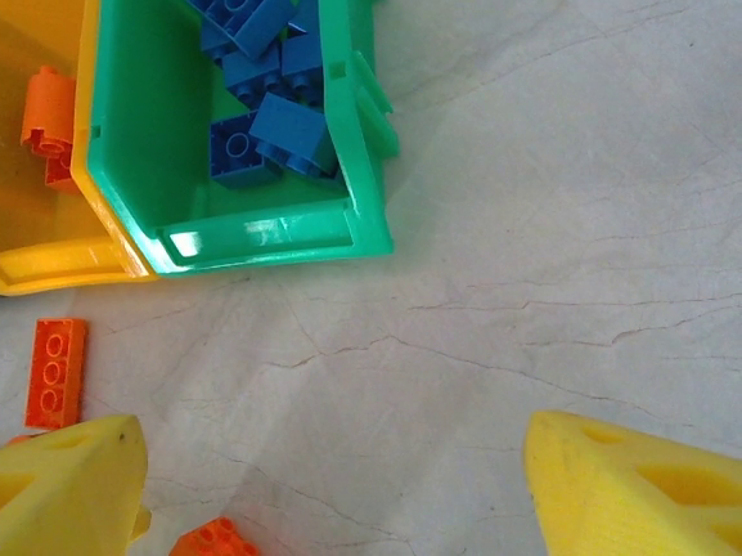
From the end effector fingertips to the green bin @ (160, 93) it is 21 cm.
The off-center distance of the orange brick @ (54, 394) from the gripper centerline is 16 cm to the left.
The yellow-orange bin @ (23, 14) appears at a camera distance of 30 cm.
Measured against the claw, the yellow-orange bin @ (23, 14) lies left.
